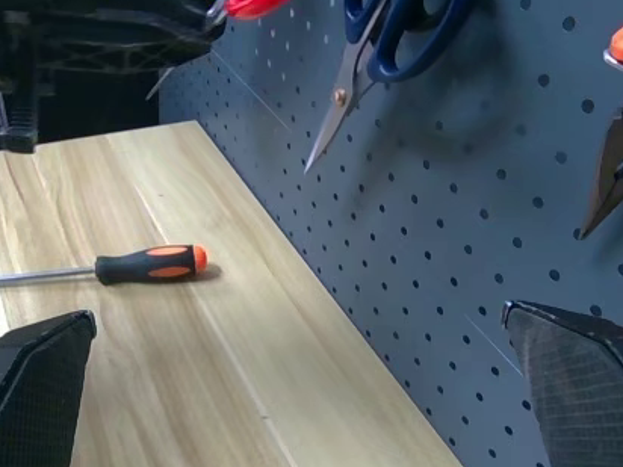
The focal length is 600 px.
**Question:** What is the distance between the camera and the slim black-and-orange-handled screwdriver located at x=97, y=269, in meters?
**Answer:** Approximately 0.441 m.

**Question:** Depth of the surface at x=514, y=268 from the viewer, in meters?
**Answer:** 0.300 m or so.

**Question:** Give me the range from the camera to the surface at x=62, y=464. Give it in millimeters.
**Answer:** It's roughly 83 mm from the lens.

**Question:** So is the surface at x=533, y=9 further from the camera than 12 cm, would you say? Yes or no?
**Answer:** yes

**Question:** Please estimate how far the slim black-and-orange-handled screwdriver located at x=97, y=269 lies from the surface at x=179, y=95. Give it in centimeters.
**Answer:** Close to 33.1 cm.

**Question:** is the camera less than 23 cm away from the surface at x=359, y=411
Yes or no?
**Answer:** no

